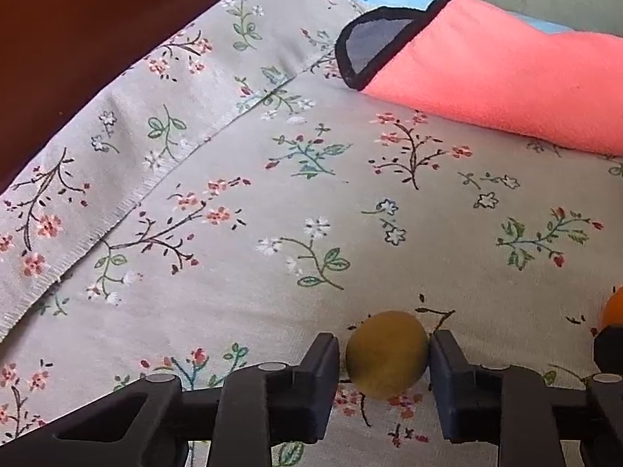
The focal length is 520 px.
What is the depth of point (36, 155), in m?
0.203
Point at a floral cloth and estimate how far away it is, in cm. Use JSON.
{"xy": [223, 186], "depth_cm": 23.7}
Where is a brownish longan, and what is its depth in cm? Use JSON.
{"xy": [386, 355], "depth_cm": 15.3}
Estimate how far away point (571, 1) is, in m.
0.378
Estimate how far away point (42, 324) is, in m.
0.182
